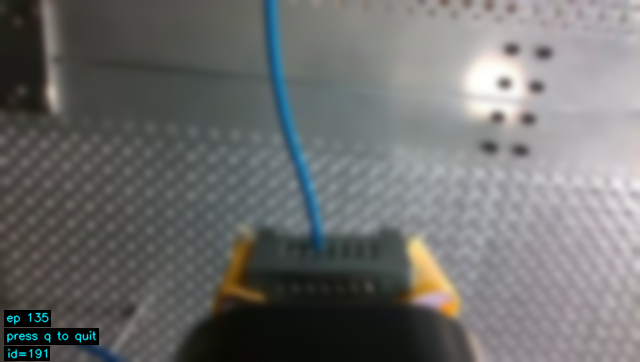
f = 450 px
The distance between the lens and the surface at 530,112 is seventeen inches.
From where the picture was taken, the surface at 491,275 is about nineteen inches away.
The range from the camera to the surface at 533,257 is nineteen inches.
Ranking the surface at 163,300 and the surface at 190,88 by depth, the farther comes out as the surface at 163,300.
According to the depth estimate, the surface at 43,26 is sixteen inches from the camera.
